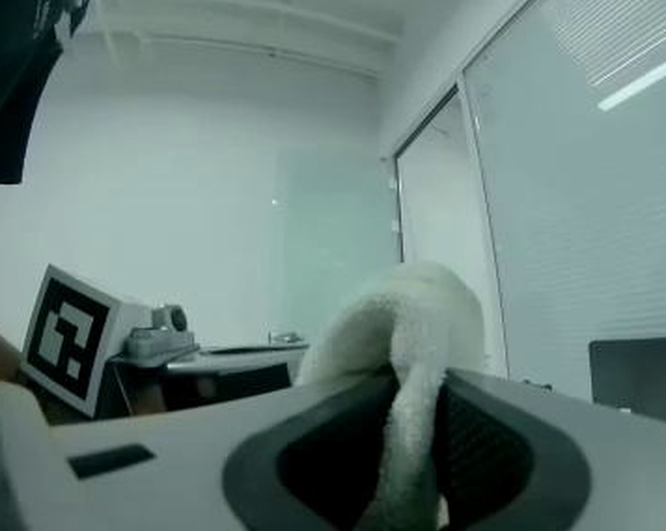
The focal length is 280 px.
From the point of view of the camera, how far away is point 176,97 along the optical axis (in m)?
1.966

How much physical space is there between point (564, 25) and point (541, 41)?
0.374 ft

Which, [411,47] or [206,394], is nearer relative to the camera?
[206,394]

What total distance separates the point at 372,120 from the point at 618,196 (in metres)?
2.031

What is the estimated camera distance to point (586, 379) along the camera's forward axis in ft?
2.011

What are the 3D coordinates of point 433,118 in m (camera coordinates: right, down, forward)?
(0.617, -0.957, 1.584)

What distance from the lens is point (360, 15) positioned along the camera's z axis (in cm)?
187.2

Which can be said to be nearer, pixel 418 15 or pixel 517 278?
pixel 517 278

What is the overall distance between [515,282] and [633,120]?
27.14 inches

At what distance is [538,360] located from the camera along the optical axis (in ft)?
2.646

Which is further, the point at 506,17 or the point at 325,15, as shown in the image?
the point at 325,15

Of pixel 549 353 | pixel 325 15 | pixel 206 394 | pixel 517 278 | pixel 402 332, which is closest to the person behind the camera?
pixel 402 332

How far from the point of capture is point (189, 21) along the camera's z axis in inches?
75.38

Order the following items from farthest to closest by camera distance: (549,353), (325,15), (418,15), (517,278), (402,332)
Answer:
(325,15)
(418,15)
(517,278)
(549,353)
(402,332)

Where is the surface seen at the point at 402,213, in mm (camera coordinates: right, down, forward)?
(509, -391, 2045)

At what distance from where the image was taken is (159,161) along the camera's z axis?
1886mm

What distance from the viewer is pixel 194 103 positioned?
1.981 m

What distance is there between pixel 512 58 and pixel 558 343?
1165 mm

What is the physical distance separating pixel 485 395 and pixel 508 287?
3.545 ft

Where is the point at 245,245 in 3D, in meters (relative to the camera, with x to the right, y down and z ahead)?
(-0.580, -0.128, 1.899)

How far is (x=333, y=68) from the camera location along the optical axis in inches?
86.76

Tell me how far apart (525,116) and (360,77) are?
1.903 meters

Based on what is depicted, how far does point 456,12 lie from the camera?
114.1 cm
